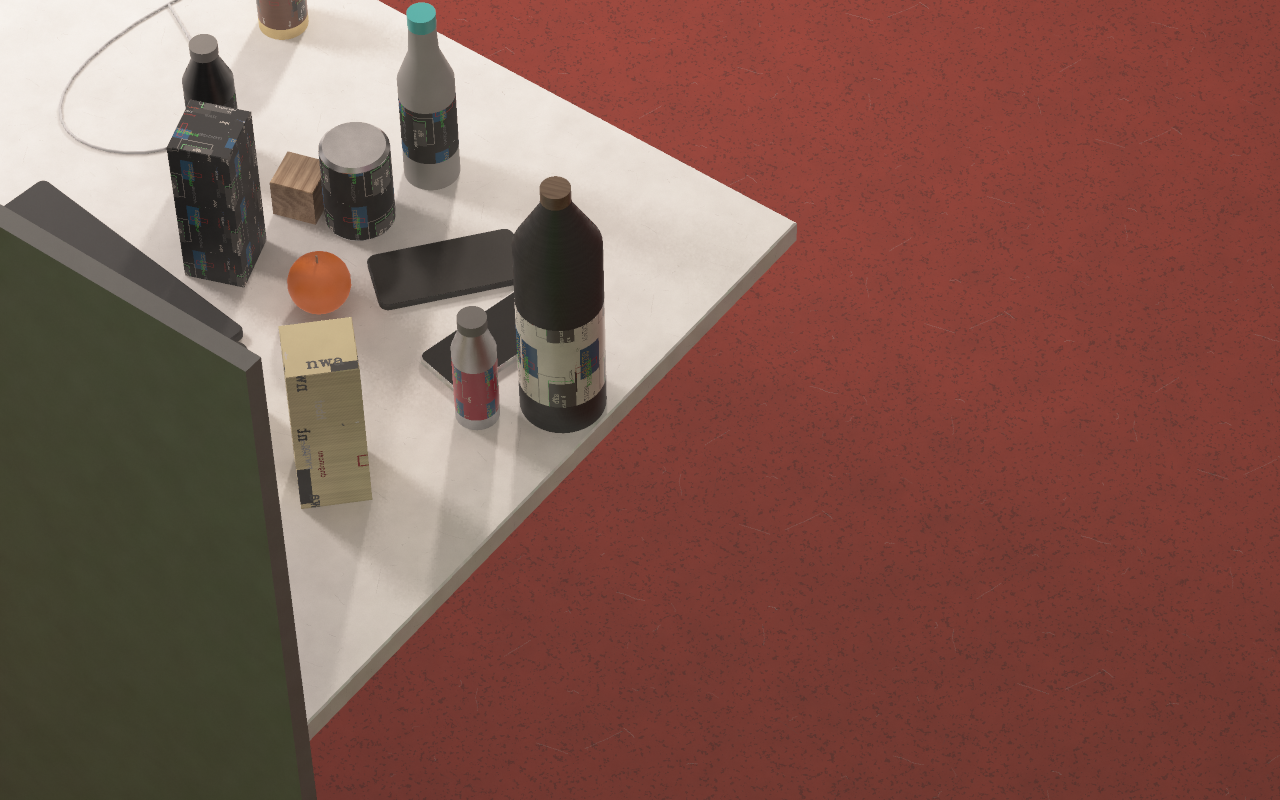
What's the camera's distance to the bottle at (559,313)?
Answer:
3.79m
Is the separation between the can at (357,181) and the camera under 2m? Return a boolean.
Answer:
False
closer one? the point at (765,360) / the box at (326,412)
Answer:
The box at (326,412)
